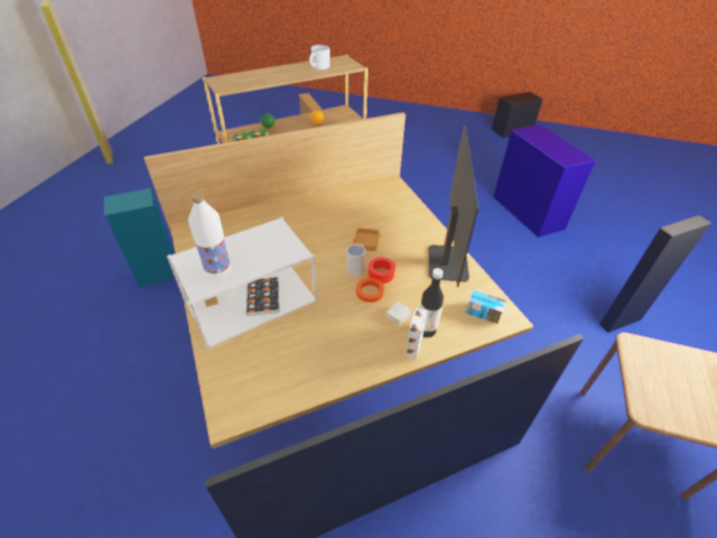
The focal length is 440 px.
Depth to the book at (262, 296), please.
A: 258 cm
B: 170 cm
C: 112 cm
B: 170 cm
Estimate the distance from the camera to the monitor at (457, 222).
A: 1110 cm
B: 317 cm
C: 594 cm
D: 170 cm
D: 170 cm
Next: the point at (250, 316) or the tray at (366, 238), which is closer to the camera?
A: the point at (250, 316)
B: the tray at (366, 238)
A: the point at (250, 316)
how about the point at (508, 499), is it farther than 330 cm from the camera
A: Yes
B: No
B: No
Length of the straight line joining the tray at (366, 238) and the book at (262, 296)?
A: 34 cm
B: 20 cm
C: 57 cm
C: 57 cm
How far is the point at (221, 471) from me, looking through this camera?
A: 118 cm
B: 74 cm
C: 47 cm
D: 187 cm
D: 187 cm
